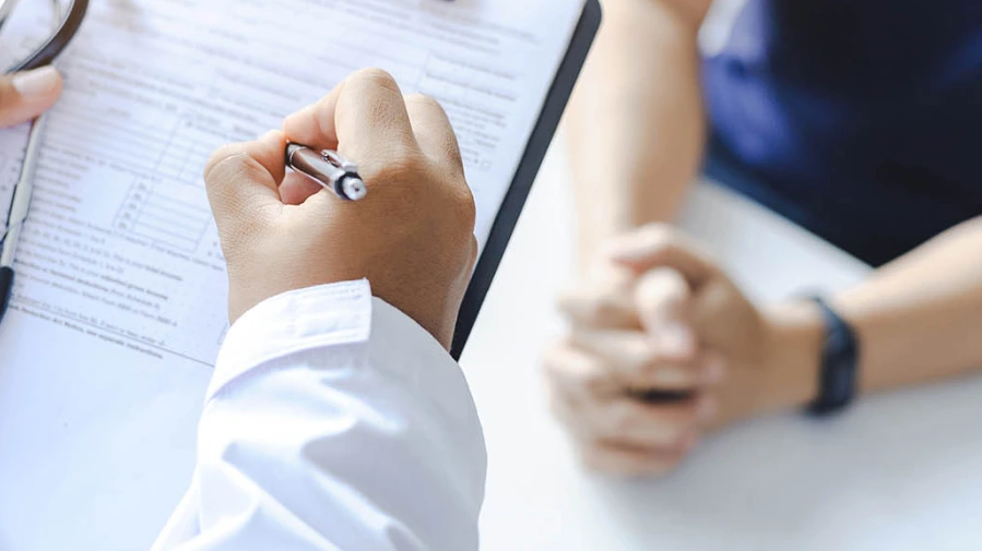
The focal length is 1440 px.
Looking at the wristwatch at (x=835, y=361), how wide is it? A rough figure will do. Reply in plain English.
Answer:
About 18 millimeters across.
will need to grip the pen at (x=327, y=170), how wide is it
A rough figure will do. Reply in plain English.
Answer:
Maybe 13 millimeters.
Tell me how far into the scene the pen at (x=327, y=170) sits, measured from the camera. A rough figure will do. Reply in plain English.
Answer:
Its depth is about 515 millimeters.
